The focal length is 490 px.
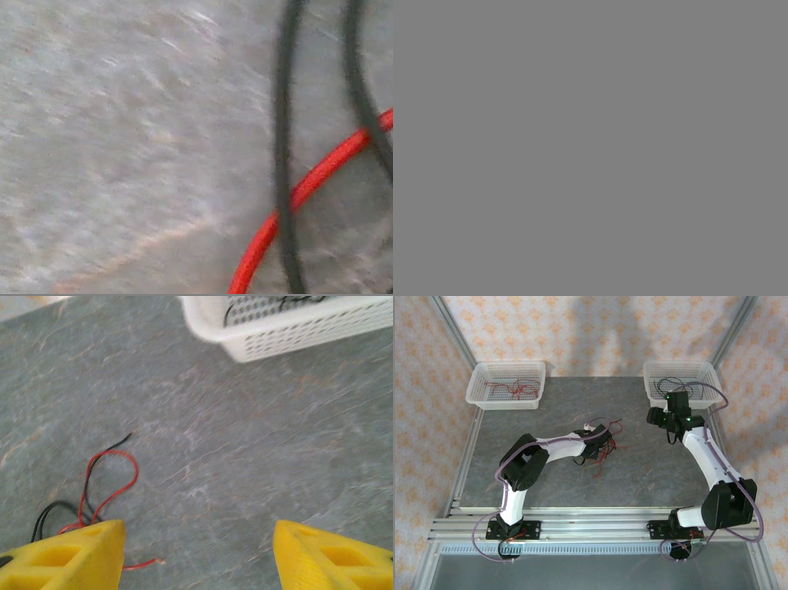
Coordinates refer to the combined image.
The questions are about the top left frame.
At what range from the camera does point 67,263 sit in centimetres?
10.4

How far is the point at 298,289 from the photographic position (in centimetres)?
9.0

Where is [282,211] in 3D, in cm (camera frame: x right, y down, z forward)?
(1.6, 1.2, 9.2)

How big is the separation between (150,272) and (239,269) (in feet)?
0.063

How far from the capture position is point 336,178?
93 millimetres

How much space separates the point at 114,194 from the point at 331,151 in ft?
0.148

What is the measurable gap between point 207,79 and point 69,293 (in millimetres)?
54

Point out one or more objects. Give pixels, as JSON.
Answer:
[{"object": "black cables", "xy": [282, 157]}]

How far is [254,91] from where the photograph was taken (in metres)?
0.098

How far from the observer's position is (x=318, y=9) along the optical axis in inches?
3.82

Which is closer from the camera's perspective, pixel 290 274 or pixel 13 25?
pixel 290 274

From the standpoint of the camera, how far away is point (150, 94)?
0.340 ft

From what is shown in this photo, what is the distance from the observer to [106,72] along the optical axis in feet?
0.349

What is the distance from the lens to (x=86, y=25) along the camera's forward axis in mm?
109

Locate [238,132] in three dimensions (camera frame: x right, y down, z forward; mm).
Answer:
(9, -3, 98)

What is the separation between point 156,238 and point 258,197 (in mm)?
23
